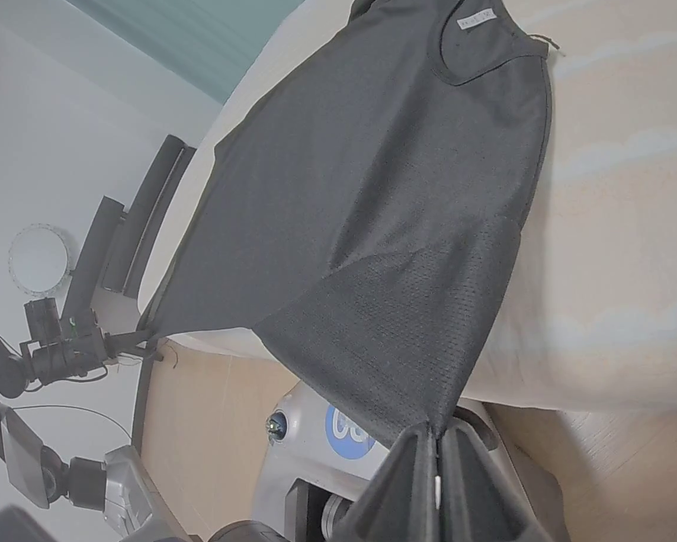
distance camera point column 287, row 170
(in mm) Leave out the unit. 313
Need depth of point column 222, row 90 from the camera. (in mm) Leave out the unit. 2442
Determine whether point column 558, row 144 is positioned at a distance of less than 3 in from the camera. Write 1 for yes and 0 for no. 0
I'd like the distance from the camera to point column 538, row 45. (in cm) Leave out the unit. 13.8
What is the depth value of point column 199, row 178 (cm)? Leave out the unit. 77.1
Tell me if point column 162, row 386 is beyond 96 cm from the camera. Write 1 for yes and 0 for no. 1
